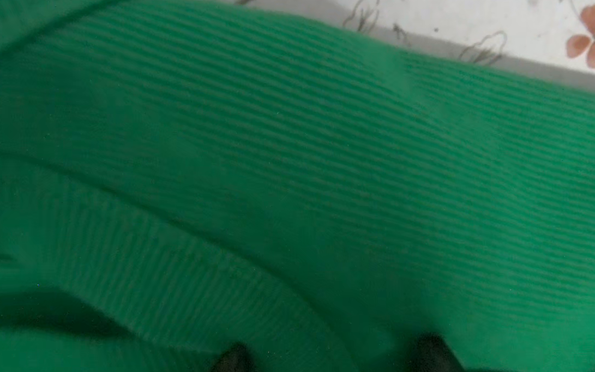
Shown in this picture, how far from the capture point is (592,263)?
0.082m

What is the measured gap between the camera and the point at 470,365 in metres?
0.089

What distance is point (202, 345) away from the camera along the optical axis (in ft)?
0.285

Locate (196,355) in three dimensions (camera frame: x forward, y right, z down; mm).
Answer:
(92, -23, 36)

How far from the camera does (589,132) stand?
7.8 centimetres

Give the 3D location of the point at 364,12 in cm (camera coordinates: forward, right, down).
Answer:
(8.0, 1.5, -3.7)

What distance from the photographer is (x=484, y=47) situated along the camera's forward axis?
3.22 inches

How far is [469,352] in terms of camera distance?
3.43 inches

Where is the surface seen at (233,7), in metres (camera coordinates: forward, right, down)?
(0.071, -0.012, -0.033)

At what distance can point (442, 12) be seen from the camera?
8.0cm

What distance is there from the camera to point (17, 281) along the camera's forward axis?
9.2cm

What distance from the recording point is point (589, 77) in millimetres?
83
